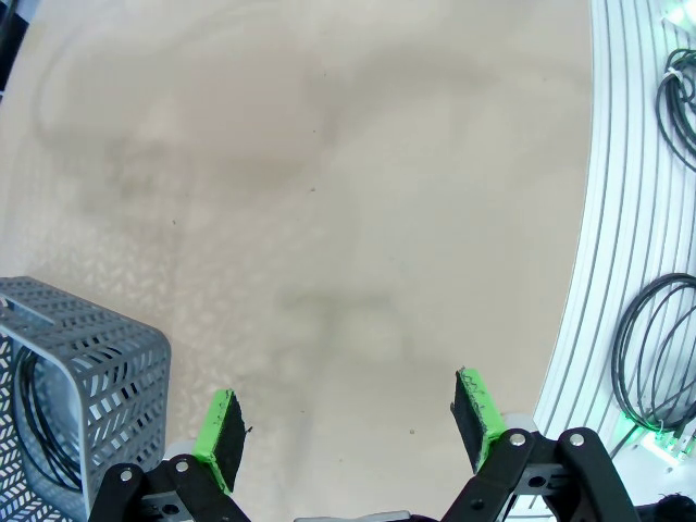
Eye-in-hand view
**Question:** Looking at this photo, would you say the point at (x=181, y=79) is nearer to the camera than the point at (x=610, y=413)?
**Answer:** yes

**Question:** Could you estimate how far the point at (x=94, y=204) is from the camera?
**Answer:** The point at (x=94, y=204) sits about 290 mm away.

**Question:** Can you tell how far the point at (x=684, y=353) is from the camera?
**Answer:** Approximately 414 mm.

**Question:** Depth estimate for the point at (x=83, y=203), please.
**Answer:** I'd say 291 mm.

**Question:** Is the point at (x=90, y=219) at less than 400 mm from the camera?
**Answer:** yes

